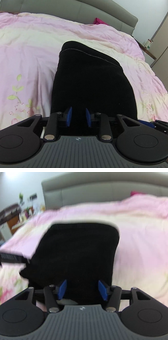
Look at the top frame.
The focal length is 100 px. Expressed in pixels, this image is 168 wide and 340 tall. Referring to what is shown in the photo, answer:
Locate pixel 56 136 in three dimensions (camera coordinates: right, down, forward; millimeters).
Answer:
(-20, 38, 60)

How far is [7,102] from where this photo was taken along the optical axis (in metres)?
0.163

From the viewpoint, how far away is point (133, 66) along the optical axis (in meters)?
0.610

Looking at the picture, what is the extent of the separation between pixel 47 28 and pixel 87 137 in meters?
0.555

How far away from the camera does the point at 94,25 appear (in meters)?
0.759

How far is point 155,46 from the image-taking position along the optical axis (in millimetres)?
1446

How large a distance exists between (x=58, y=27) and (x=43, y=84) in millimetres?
418

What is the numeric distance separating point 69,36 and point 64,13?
0.594 metres

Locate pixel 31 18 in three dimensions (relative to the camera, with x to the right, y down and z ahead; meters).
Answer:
(-0.341, -0.445, 0.462)

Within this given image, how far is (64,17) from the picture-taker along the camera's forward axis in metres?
0.821

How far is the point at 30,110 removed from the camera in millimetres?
183

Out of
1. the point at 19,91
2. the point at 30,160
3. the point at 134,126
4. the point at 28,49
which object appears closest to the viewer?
the point at 30,160

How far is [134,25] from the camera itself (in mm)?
1123

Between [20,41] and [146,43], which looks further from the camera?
[146,43]

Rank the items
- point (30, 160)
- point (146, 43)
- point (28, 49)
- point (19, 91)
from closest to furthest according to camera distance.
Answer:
point (30, 160) → point (19, 91) → point (28, 49) → point (146, 43)

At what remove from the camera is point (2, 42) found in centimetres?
25.2

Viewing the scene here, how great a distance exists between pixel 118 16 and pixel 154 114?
122.5cm

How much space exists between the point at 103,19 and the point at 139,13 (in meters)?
0.837

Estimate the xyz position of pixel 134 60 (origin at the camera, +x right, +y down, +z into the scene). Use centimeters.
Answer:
(42.9, -20.0, 71.5)

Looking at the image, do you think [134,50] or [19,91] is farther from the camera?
[134,50]

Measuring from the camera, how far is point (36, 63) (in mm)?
279

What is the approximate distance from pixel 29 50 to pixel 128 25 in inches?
54.00
